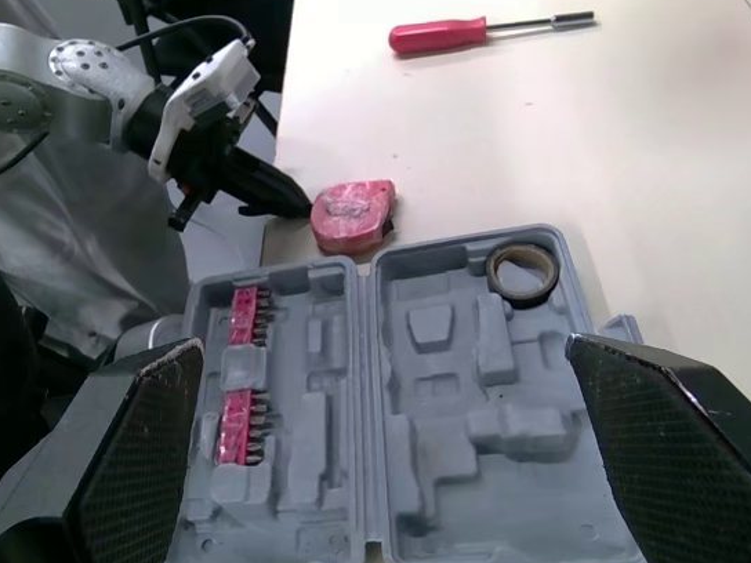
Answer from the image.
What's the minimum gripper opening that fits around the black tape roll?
Something like 0.042m.
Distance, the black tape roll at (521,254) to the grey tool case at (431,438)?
Somewhere around 0.130m.
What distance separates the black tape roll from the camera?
Its depth is about 0.336m.
